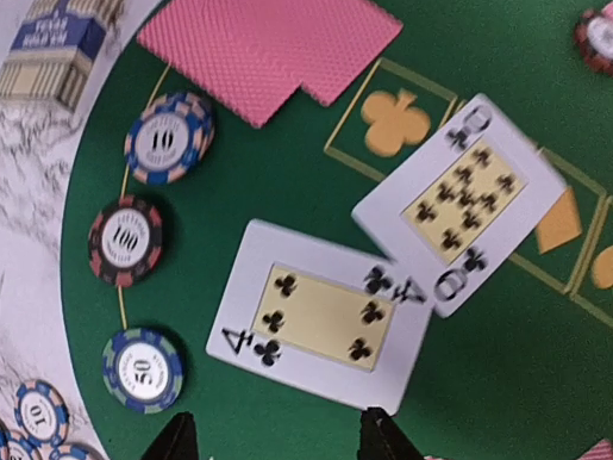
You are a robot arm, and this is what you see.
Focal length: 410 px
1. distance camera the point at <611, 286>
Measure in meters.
Roughly 0.162 m
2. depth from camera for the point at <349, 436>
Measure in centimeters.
Roughly 16.2 cm
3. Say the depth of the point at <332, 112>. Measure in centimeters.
Roughly 18.7 cm
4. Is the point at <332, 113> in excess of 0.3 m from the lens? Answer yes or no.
No
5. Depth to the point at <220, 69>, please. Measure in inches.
Roughly 7.3 in
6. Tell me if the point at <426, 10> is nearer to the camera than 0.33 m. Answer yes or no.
Yes
